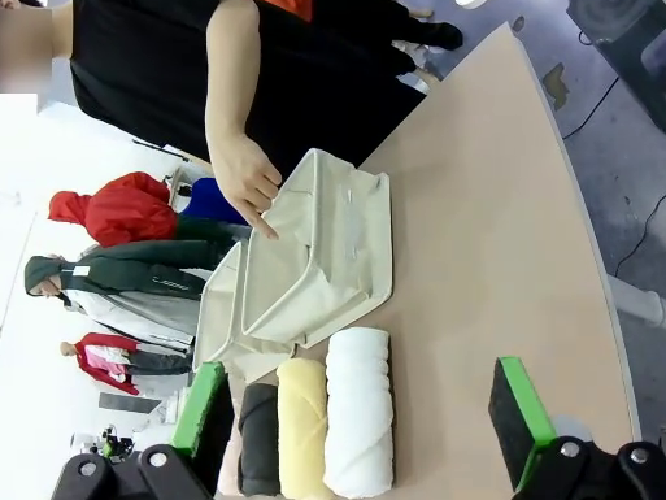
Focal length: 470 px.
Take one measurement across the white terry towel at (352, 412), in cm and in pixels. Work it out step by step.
Actual size ≈ 7.7 cm
Edge pixels: (329, 412), (392, 412)
Size in pixels = 392 - 329 = 63 px
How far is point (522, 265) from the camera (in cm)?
46.8
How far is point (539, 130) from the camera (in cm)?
49.6
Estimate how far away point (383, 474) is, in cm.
51.6
